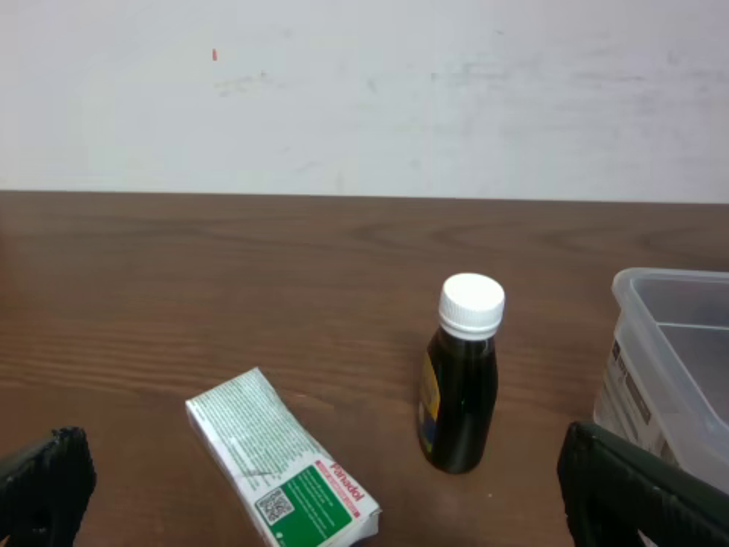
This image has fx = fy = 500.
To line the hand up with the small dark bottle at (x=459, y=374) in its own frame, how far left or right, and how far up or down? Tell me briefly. The gripper should go 7.2 cm right and 7.9 cm down.
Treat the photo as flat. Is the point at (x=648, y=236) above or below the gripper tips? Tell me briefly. The point at (x=648, y=236) appears above the gripper tips in the photo.
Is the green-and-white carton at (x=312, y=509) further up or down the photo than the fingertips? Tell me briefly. In the photo, the green-and-white carton at (x=312, y=509) appears further down.
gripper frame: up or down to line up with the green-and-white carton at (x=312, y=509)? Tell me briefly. Shift down.
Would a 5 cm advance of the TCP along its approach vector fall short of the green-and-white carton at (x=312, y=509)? Yes
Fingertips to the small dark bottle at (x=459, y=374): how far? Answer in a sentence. The distance from the fingertips to the small dark bottle at (x=459, y=374) is 16.5 cm.
